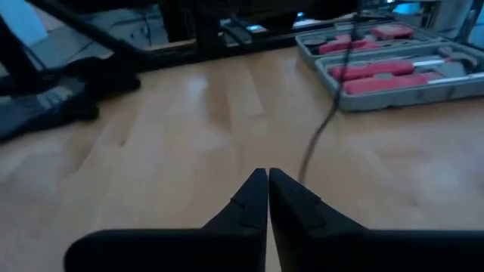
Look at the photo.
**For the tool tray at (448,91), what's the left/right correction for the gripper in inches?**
8.5 inches to the right

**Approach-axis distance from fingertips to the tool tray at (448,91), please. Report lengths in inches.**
6.9 inches

